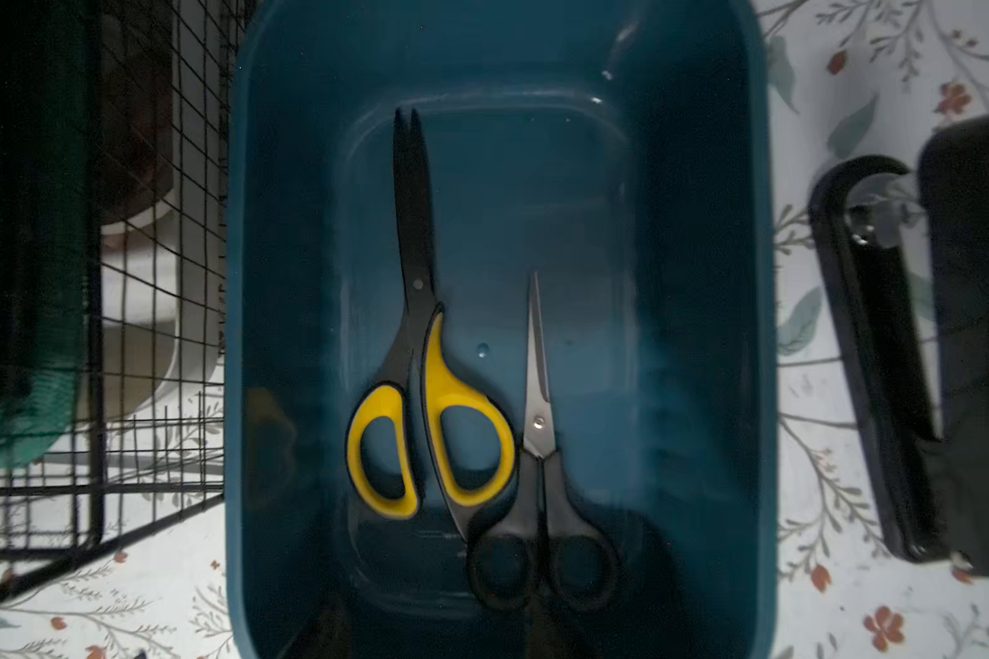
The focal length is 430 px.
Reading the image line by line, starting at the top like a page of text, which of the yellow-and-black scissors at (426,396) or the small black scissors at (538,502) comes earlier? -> the yellow-and-black scissors
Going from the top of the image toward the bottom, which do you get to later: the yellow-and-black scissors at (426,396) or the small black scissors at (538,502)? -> the small black scissors
